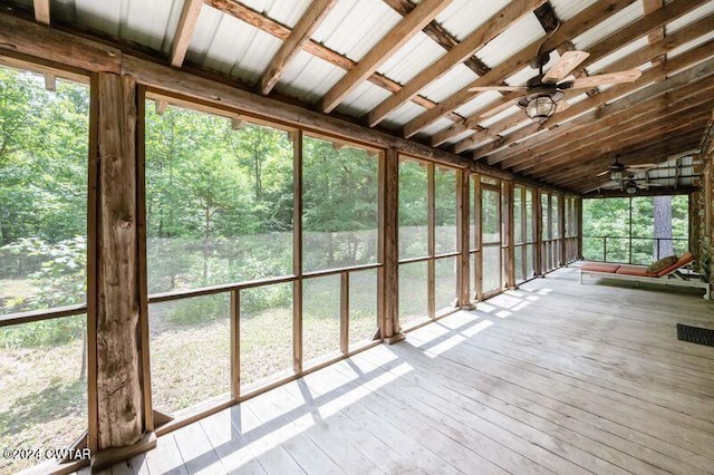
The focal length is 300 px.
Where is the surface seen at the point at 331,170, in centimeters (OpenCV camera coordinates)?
(-35, -93, 420)

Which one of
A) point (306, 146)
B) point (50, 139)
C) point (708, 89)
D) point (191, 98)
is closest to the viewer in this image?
point (50, 139)

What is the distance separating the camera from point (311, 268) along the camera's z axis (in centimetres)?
334

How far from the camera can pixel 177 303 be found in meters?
2.44

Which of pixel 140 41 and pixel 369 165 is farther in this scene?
pixel 369 165

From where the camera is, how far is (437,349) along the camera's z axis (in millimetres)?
3824

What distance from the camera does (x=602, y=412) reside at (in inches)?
99.2

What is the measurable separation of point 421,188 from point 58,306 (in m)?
4.50

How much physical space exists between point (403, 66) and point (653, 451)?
356 cm

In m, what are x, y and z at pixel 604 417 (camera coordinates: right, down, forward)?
(1.99, 1.45, 2.45)

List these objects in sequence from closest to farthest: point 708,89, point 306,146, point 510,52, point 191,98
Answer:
point 191,98 → point 510,52 → point 306,146 → point 708,89

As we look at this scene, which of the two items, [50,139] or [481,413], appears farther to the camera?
[481,413]

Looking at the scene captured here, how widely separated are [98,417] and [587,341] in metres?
5.15

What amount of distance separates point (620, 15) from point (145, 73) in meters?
3.91

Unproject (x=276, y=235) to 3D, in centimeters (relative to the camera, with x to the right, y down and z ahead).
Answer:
(-84, -2, 317)

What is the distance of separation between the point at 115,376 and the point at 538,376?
3698 millimetres

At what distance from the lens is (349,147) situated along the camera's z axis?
387 cm

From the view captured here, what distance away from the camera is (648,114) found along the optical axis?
5.11m

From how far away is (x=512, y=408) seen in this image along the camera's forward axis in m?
2.59

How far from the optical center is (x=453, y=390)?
2.88 m

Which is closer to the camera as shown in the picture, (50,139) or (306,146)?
(50,139)

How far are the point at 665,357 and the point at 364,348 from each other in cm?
347

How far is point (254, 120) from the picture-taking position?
2854 millimetres
